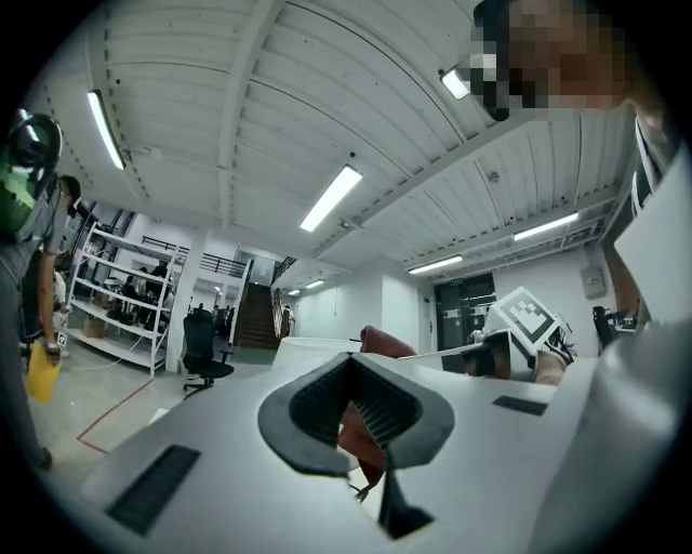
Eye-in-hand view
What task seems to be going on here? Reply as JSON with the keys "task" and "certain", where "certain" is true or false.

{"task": "possibly handling or testing a gripper device in a workshop, though no clear manipulation is visible", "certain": false}

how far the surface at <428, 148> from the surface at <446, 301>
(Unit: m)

4.38 m.

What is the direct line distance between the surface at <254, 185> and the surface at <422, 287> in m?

4.61 m.

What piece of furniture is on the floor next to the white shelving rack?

A black office chair

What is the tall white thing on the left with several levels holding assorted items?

A metal shelving rack

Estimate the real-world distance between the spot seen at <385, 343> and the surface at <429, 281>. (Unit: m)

5.18 m.

